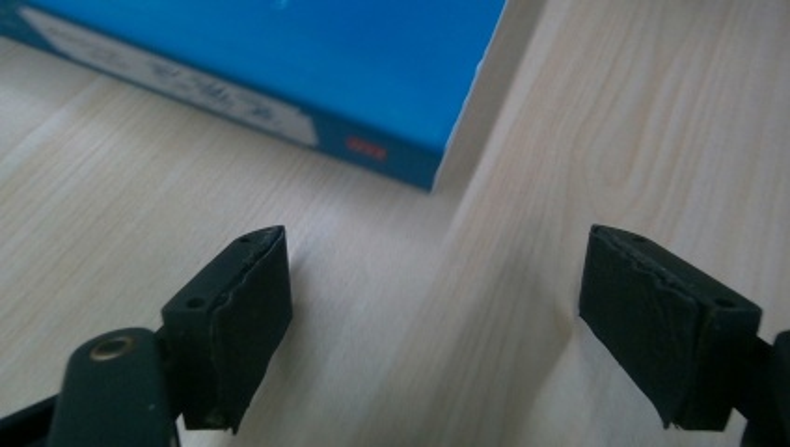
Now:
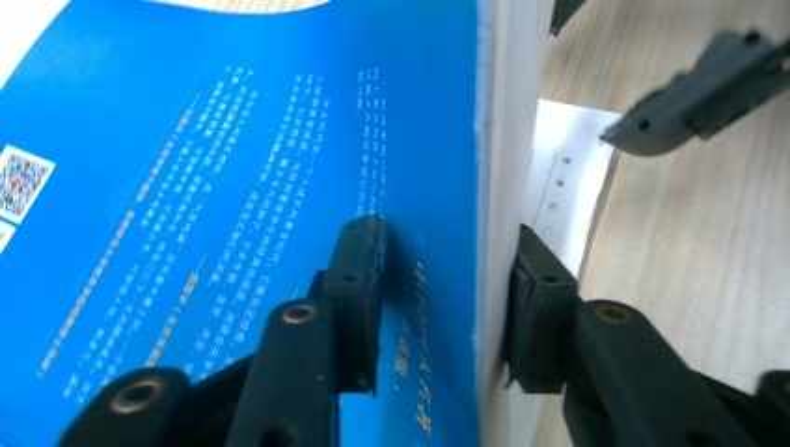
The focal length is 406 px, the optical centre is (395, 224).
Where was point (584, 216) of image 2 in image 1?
out of view
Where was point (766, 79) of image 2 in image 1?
moved
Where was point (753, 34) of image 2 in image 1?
moved
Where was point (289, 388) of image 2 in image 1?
on the gripper
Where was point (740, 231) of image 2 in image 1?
out of view
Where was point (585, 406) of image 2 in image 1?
on the gripper
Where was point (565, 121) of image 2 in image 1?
out of view
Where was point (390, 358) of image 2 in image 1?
out of view
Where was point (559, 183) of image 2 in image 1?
out of view
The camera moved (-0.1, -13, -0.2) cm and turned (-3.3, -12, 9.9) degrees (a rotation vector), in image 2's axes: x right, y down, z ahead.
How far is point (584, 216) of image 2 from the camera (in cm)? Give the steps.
Match in image 1: out of view, so can't triangulate
Depth by eye ≈ 15.3 cm
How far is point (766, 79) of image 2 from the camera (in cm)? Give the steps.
Match in image 1: it moved, so can't triangulate
Depth by eye ≈ 10.2 cm
